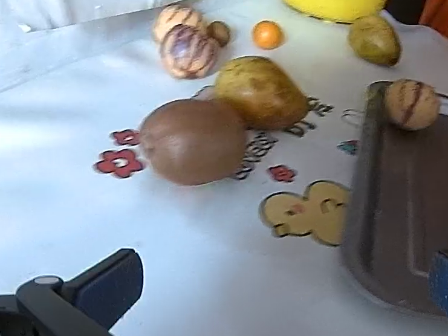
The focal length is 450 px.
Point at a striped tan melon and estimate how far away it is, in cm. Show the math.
Location: (409, 102)
Opposite edges: (383, 105), (440, 105)
Size in pixels = 440 - 383 = 57 px
True size ~ 4.9 cm
Depth = focal length * true size / size in pixels = 450 * 4.9 / 57 = 38.7 cm
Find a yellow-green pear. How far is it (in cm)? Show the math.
Location: (263, 91)
Opposite edges: (226, 62), (295, 125)
Size in pixels = sqrt((295 - 226)**2 + (125 - 62)**2) = 93 px
True size ~ 6.7 cm
Depth = focal length * true size / size in pixels = 450 * 6.7 / 93 = 32.4 cm
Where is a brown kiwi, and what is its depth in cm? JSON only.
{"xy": [194, 142], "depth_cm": 23.4}
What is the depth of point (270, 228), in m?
0.244
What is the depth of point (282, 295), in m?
0.205
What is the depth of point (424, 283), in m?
0.228
